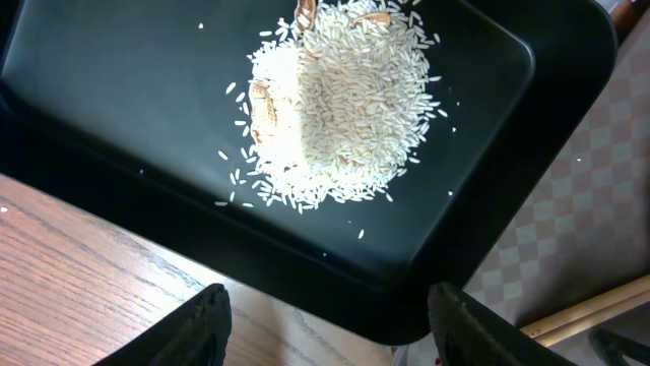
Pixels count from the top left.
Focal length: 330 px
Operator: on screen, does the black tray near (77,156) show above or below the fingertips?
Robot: In the picture, the black tray near (77,156) is above the fingertips.
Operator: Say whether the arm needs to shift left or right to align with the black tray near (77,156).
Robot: left
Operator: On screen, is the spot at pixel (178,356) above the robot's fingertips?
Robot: No.
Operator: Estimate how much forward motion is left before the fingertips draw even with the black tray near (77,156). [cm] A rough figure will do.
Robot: About 9 cm, forward only.
